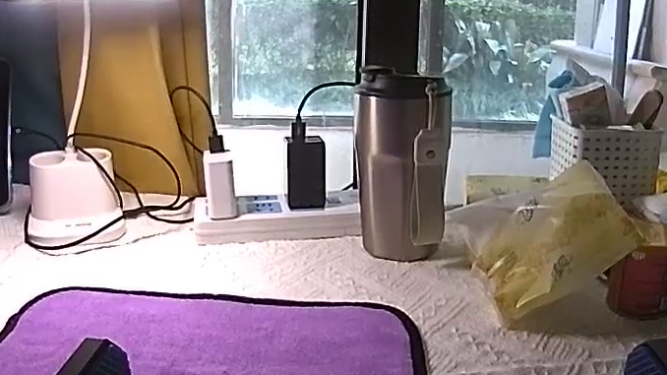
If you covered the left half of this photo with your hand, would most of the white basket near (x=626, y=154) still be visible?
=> yes
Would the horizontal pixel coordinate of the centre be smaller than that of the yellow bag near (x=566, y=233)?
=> yes
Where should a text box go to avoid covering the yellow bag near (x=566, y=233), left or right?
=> left
